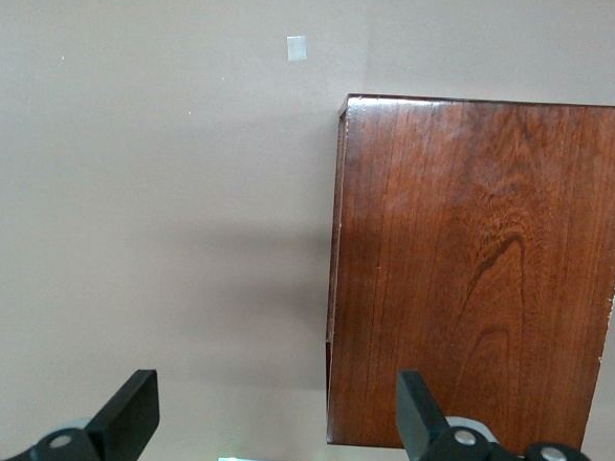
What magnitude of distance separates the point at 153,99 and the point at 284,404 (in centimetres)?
49.5

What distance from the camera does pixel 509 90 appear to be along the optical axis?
53.1 cm

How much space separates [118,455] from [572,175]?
15.06 inches

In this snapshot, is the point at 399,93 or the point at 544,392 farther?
the point at 399,93

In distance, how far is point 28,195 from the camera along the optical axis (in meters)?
0.577

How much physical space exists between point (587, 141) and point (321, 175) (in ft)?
1.014

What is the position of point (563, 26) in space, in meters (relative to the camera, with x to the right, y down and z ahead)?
(0.324, -0.259, 0.513)

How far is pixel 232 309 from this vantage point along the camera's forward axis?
0.607m

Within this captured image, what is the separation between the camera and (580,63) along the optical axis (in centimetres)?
52.2

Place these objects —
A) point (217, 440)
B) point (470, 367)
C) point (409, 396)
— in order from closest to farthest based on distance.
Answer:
point (409, 396)
point (470, 367)
point (217, 440)

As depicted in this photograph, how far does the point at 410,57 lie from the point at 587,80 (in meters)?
0.232

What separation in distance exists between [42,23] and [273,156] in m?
0.350

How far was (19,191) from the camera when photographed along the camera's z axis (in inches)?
22.67

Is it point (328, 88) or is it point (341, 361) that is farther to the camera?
point (328, 88)

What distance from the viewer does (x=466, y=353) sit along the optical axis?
387 mm

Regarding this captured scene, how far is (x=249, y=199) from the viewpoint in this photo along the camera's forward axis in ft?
1.874

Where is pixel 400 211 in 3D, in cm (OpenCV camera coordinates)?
(8.2, -1.7, 35.9)

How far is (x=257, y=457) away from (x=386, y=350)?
0.409 meters

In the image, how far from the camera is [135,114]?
0.549 meters

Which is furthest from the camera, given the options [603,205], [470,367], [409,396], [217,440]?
[217,440]

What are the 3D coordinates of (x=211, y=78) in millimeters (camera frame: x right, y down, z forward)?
(-128, -203, 536)

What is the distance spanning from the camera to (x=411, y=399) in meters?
0.127
